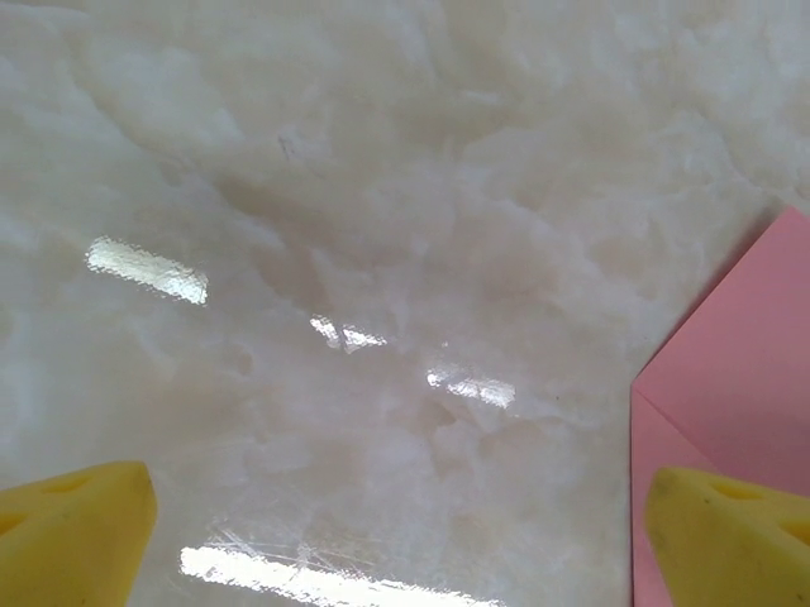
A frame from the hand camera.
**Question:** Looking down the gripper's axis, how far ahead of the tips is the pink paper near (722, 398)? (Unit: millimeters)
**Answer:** Roughly 92 mm

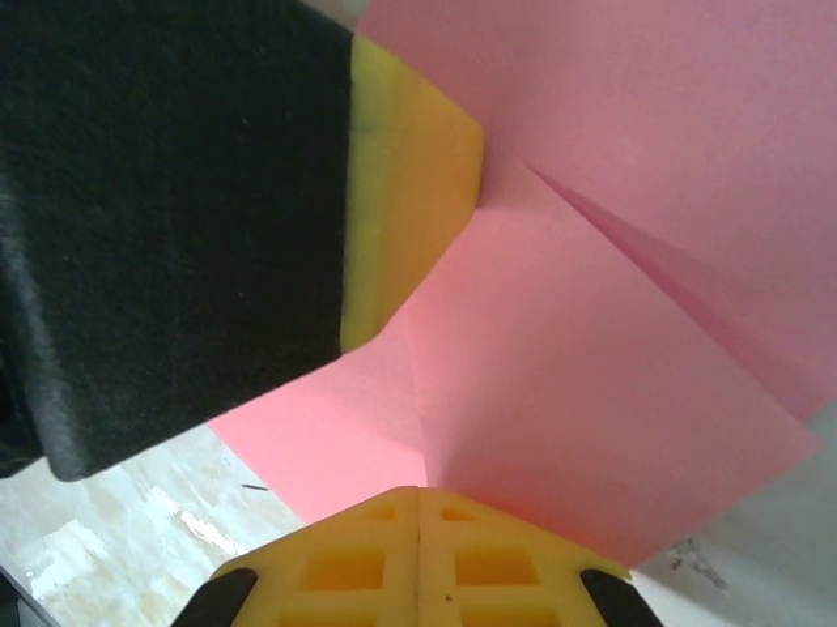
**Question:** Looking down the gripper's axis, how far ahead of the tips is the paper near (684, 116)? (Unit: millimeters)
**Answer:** Roughly 8 mm

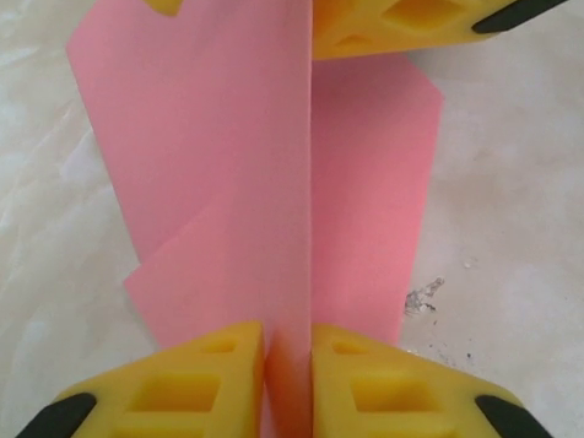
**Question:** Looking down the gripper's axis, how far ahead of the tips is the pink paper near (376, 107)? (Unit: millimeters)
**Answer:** Roughly 66 mm

